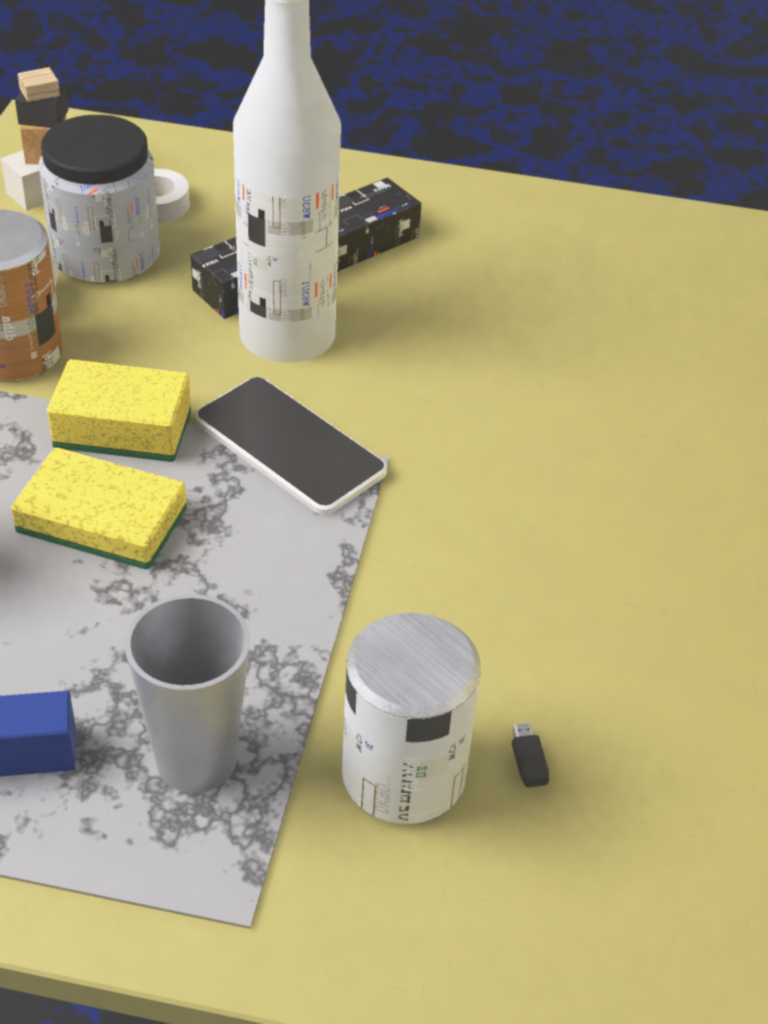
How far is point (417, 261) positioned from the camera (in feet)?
4.194

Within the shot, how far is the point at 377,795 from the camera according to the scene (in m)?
0.866

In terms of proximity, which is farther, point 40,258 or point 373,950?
point 40,258

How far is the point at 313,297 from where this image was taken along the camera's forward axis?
3.742 feet

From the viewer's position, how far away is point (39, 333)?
3.688ft

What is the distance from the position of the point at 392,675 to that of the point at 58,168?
554 millimetres

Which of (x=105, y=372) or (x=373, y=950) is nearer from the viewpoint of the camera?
(x=373, y=950)

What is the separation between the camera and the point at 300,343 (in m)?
1.166

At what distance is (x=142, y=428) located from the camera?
1067mm

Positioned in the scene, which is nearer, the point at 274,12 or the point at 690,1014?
the point at 690,1014

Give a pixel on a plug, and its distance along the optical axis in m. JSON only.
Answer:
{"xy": [529, 756], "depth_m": 0.911}

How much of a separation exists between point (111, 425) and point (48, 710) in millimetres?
258

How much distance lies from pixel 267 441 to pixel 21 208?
0.376 m

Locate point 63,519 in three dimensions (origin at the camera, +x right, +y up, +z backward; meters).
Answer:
(-0.213, -0.005, -1.008)

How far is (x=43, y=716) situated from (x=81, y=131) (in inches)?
20.76

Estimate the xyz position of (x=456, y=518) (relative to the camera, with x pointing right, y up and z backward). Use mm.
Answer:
(51, -5, -1065)

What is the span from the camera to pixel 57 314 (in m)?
1.143

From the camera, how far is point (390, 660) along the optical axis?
83.0cm

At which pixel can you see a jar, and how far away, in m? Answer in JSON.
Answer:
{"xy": [99, 198], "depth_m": 1.173}
